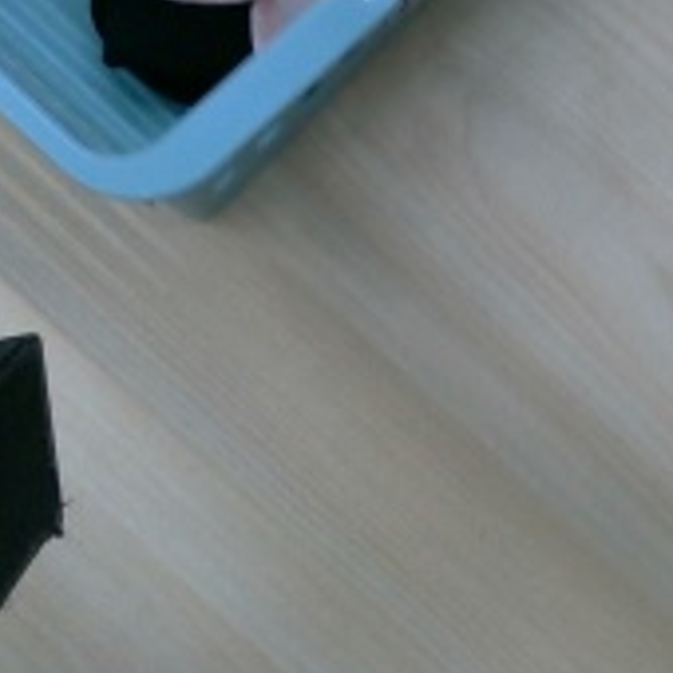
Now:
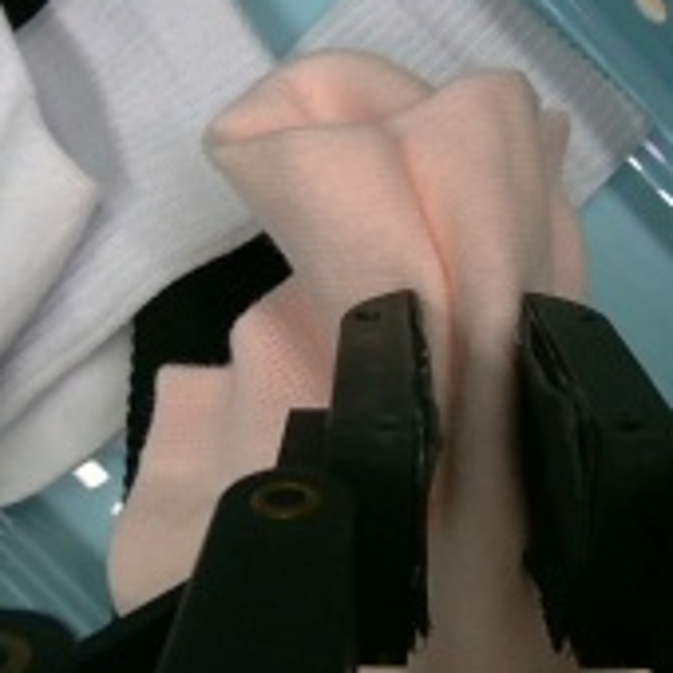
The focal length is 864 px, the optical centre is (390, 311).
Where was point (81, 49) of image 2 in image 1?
out of view
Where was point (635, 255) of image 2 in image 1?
out of view
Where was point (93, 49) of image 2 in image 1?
out of view
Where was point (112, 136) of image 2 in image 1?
out of view
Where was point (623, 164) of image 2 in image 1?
out of view
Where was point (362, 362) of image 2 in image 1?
on the gripper
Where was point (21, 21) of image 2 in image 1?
out of view
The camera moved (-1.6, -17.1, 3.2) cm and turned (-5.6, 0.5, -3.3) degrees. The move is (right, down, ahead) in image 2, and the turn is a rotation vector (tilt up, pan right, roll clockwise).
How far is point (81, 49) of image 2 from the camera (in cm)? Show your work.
In image 1: out of view, so can't triangulate
Depth by eye ~ 17.9 cm
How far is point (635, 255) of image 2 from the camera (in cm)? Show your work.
In image 1: out of view, so can't triangulate
Depth by eye ~ 19.7 cm
